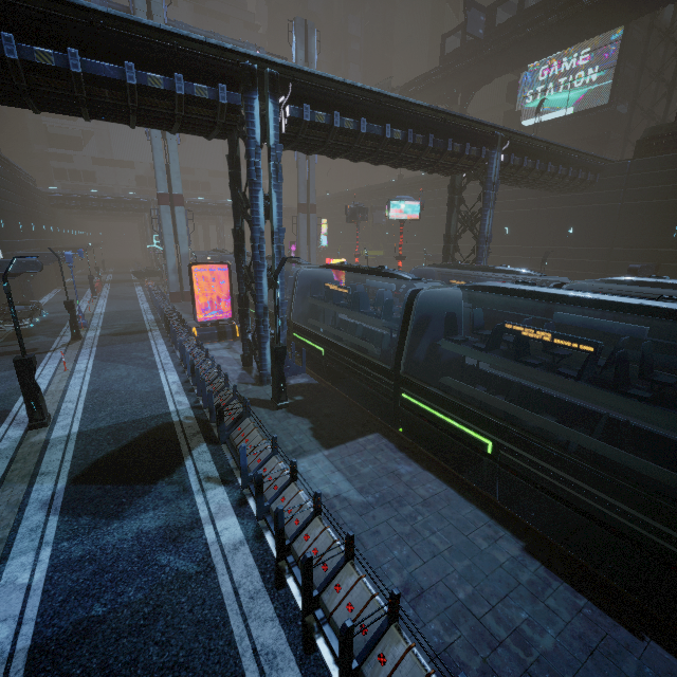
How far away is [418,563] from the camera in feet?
22.4

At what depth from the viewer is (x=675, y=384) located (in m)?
6.70

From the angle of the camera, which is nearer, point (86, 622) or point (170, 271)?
point (86, 622)

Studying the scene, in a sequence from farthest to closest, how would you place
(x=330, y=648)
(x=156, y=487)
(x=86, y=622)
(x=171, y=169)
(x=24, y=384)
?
(x=171, y=169), (x=24, y=384), (x=156, y=487), (x=86, y=622), (x=330, y=648)

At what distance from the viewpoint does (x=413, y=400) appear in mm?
10359

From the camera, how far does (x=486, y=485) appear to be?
877 cm

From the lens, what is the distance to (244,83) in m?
11.8

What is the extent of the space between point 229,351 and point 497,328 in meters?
15.2

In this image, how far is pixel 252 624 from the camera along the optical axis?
5.71 meters

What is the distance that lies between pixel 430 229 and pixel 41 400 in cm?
3886

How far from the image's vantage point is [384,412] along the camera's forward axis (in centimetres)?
1195

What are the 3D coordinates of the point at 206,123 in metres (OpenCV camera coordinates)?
(-4.69, -7.67, 12.06)

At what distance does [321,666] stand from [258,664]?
0.95 meters

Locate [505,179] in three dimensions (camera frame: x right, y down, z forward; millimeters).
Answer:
(10567, -10097, 21469)

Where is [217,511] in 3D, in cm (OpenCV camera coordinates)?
(-288, 412, 806)

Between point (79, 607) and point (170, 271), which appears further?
point (170, 271)

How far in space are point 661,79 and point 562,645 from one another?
44.7 metres

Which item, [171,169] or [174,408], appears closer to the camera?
[174,408]

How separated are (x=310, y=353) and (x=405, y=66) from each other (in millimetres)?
66235

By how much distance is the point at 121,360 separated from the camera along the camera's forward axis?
1794 cm

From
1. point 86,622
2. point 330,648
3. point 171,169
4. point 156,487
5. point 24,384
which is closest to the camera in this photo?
point 330,648

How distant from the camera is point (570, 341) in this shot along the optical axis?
21.5ft

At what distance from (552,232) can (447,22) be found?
4469 centimetres
